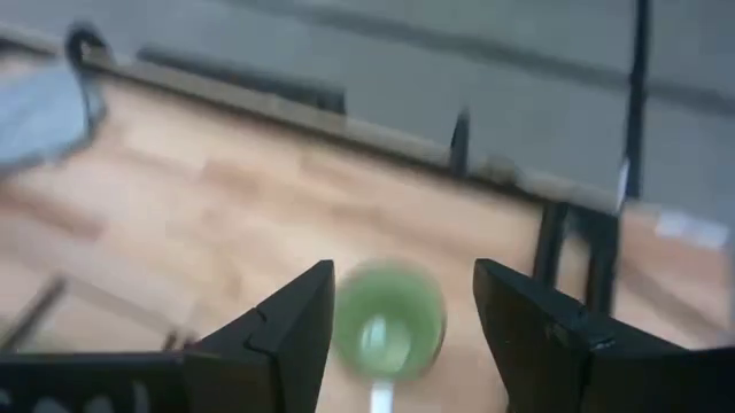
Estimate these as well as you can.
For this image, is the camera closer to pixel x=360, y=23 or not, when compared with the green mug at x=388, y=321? no
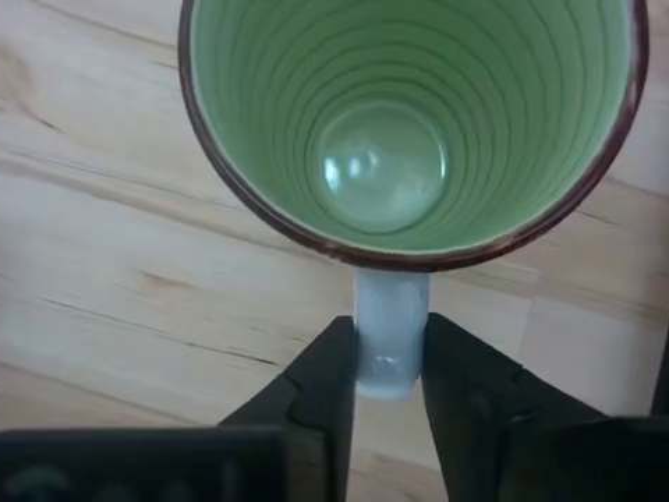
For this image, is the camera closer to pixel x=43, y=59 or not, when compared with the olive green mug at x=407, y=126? no
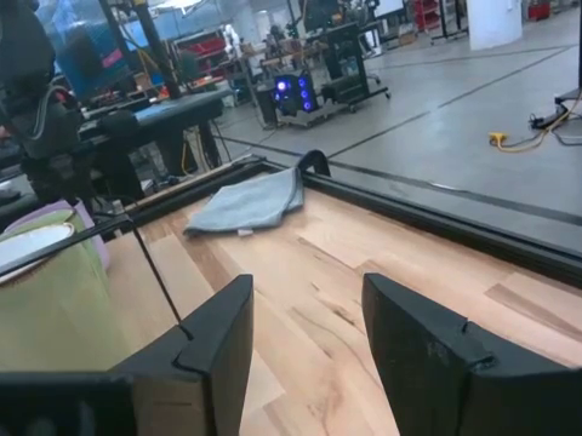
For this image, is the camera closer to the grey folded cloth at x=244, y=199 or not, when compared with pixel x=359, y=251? no
